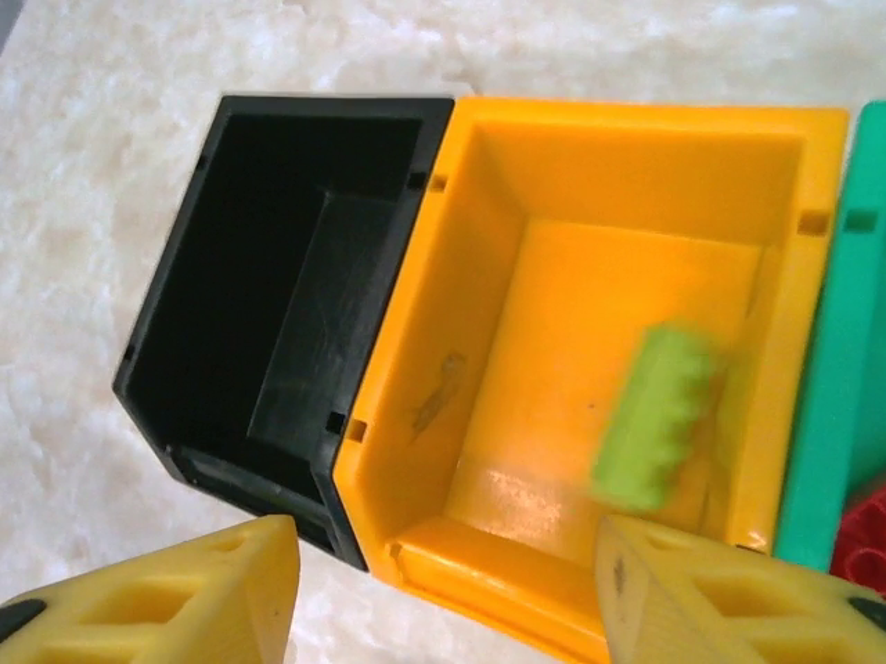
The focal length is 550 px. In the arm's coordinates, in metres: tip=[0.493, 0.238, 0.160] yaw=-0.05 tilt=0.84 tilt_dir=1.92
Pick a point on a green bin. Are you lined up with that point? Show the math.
Green bin: at (831, 415)
Spot straight below the gripper: (584, 524)
Error right in the image ≈ 0.073 m
Error up in the image ≈ 0.027 m
Image right, in the arm's axes = (cos(yaw), sin(yaw)) = (cos(-0.05), sin(-0.05)) = (0.999, -0.050)
Image up, in the arm's axes = (-sin(yaw), cos(yaw)) = (0.050, 0.999)
Move = error right × image right + error up × image up = 0.073 × (0.999, -0.050) + 0.027 × (0.050, 0.999) = (0.074, 0.023) m
New position = tip + move = (0.493, 0.238) + (0.074, 0.023) = (0.567, 0.261) m
Length of the move = √(0.074² + 0.023²) = 0.077 m
Lined up (within 0.02 m)? 0.077 ≥ 0.02, so no
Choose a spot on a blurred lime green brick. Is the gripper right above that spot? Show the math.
Blurred lime green brick: at (654, 415)
Spot straight below the gripper: (584, 524)
Error right in the image ≈ 0.032 m
Error up in the image ≈ 0.037 m
Image right, in the arm's axes = (cos(yaw), sin(yaw)) = (cos(-0.05), sin(-0.05)) = (0.999, -0.050)
Image up, in the arm's axes = (-sin(yaw), cos(yaw)) = (0.050, 0.999)
Move = error right × image right + error up × image up = 0.032 × (0.999, -0.050) + 0.037 × (0.050, 0.999) = (0.034, 0.035) m
New position = tip + move = (0.493, 0.238) + (0.034, 0.035) = (0.527, 0.273) m
Length of the move = √(0.034² + 0.035²) = 0.049 m
Lined up (within 0.02 m)? 0.049 ≥ 0.02, so no
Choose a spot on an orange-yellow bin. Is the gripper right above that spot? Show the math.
Orange-yellow bin: at (416, 346)
Spot straight below the gripper: (584, 524)
Error right in the image ≈ -0.041 m
Error up in the image ≈ 0.060 m
Image right, in the arm's axes = (cos(yaw), sin(yaw)) = (cos(-0.05), sin(-0.05)) = (0.999, -0.050)
Image up, in the arm's axes = (-sin(yaw), cos(yaw)) = (0.050, 0.999)
Move = error right × image right + error up × image up = -0.041 × (0.999, -0.050) + 0.060 × (0.050, 0.999) = (-0.038, 0.062) m
New position = tip + move = (0.493, 0.238) + (-0.038, 0.062) = (0.455, 0.300) m
Length of the move = √((-0.038)² + 0.062²) = 0.073 m
Lined up (within 0.02 m)? 0.073 ≥ 0.02, so no
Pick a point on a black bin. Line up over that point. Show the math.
Black bin: at (180, 305)
Spot straight below the gripper: (584, 524)
Error right in the image ≈ -0.157 m
Error up in the image ≈ 0.093 m
Image right, in the arm's axes = (cos(yaw), sin(yaw)) = (cos(-0.05), sin(-0.05)) = (0.999, -0.050)
Image up, in the arm's axes = (-sin(yaw), cos(yaw)) = (0.050, 0.999)
Move = error right × image right + error up × image up = -0.157 × (0.999, -0.050) + 0.093 × (0.050, 0.999) = (-0.152, 0.101) m
New position = tip + move = (0.493, 0.238) + (-0.152, 0.101) = (0.341, 0.339) m
Length of the move = √((-0.152)² + 0.101²) = 0.182 m
Already lined up (within 0.02 m)? 0.182 ≥ 0.02, so no
